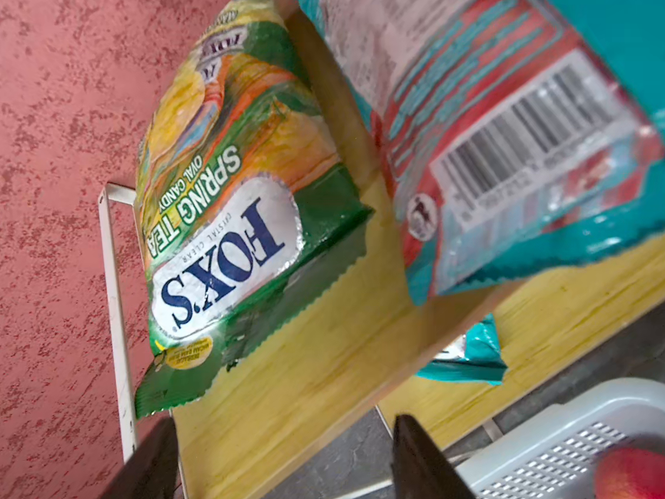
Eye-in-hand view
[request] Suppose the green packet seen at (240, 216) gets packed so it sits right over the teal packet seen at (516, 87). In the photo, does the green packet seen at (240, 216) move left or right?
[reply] right
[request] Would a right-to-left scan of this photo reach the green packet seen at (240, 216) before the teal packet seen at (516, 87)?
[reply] no
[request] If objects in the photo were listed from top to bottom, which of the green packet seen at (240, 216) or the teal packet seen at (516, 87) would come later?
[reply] the green packet
